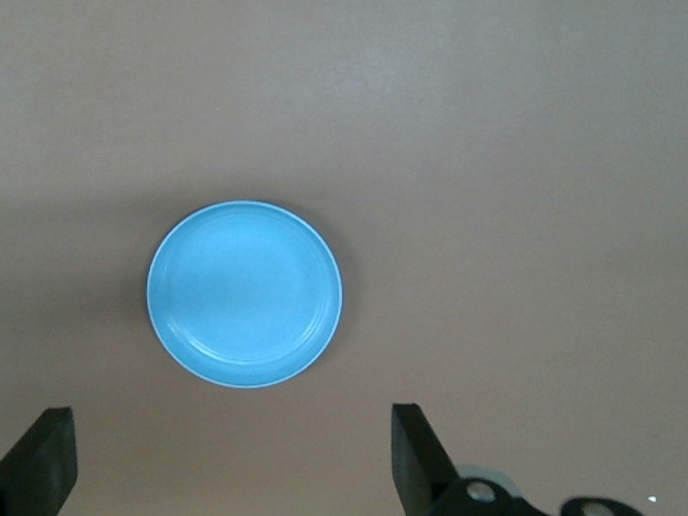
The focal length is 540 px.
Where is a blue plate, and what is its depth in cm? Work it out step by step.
Position in the image: (243, 287)
Endpoints: (148, 294), (341, 294)
Span in the image = 341 - 148 = 193 px
Physical span ~ 19.5 cm
Distance from the camera = focal length * physical span / span in the image = 540 * 19.5 / 193 = 54.6 cm
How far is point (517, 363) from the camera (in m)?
0.567
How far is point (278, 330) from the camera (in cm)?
56.5
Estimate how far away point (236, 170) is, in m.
0.542
